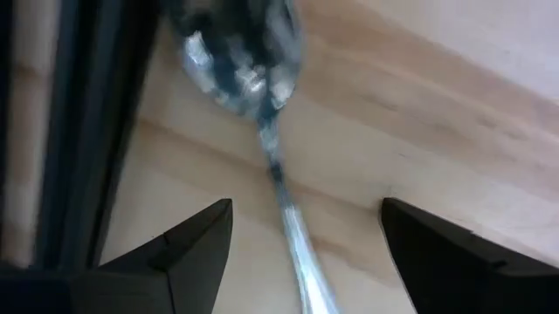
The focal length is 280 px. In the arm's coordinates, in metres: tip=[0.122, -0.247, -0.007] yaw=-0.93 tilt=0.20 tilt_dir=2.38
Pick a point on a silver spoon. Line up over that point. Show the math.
Silver spoon: at (239, 37)
Where the gripper would land: (310, 200)
Error right in the picture ≈ -0.023 m
Error up in the picture ≈ 0.061 m
Picture right, in the arm's axes = (cos(yaw), sin(yaw)) = (cos(-0.93), sin(-0.93)) = (0.598, -0.802)
Picture up, in the arm's axes = (-sin(yaw), cos(yaw)) = (0.802, 0.598)
Move = error right × picture right + error up × picture up = -0.023 × (0.598, -0.802) + 0.061 × (0.802, 0.598) = (0.035, 0.055) m
Target = tip + move = (0.122, -0.247) + (0.035, 0.055) = (0.157, -0.192) m
Distance to move = √(0.035² + 0.055²) = 0.065 m
Lined up before moving (within 0.02 m)? 0.065 ≥ 0.02, so no
